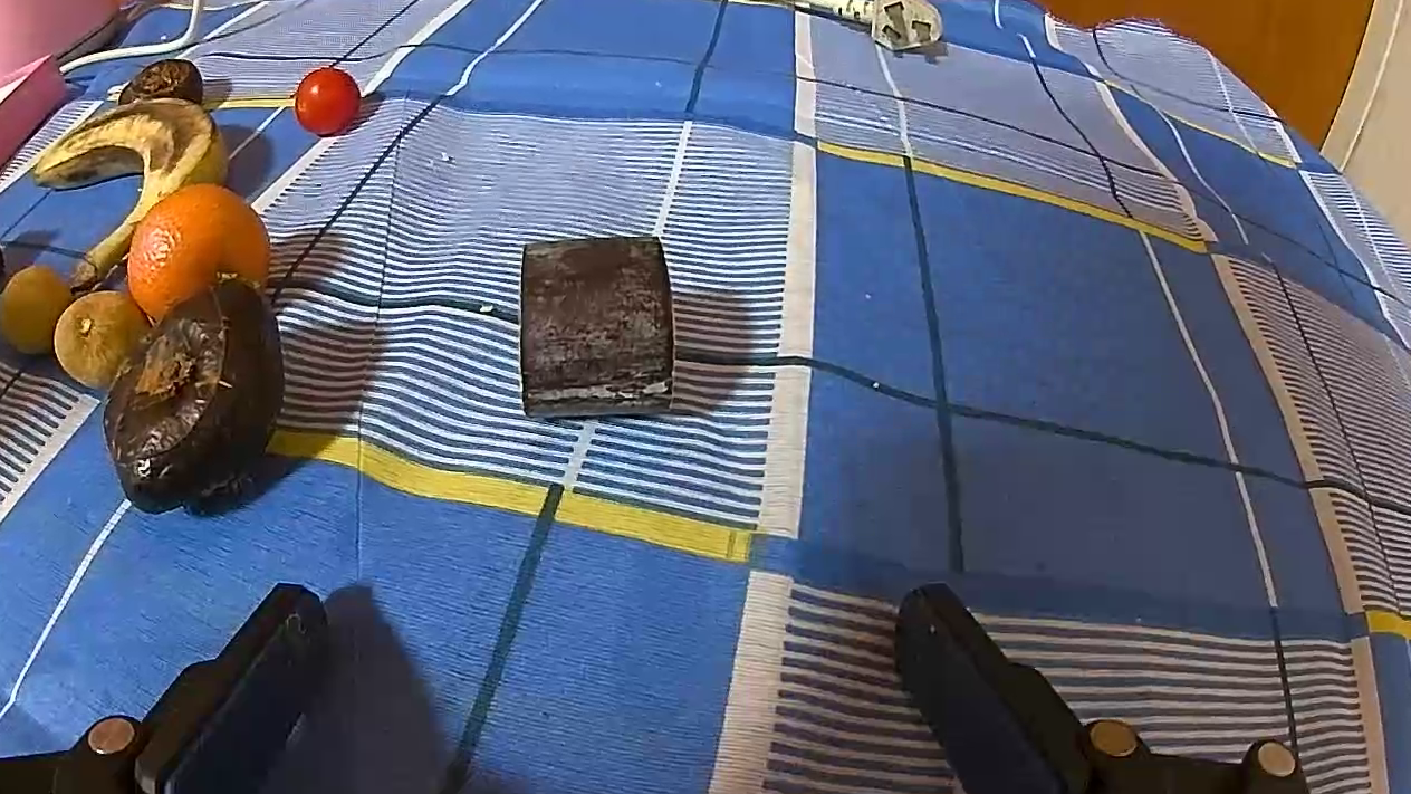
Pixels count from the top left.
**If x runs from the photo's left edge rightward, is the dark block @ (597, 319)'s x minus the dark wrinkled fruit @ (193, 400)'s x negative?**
no

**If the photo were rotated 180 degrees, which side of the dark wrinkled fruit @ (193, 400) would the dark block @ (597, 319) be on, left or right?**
left

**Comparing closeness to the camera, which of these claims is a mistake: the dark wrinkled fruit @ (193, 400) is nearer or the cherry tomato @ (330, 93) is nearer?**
the cherry tomato is nearer

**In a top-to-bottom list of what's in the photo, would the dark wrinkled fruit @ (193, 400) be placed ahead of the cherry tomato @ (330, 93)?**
no

